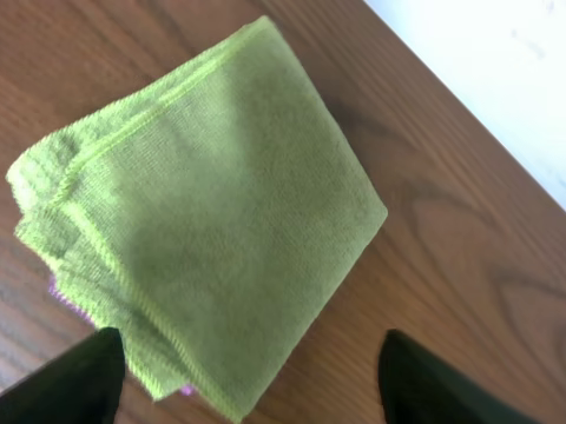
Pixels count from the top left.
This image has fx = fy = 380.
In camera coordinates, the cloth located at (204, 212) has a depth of 16.6 centimeters.
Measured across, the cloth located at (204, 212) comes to 15.0 centimeters.
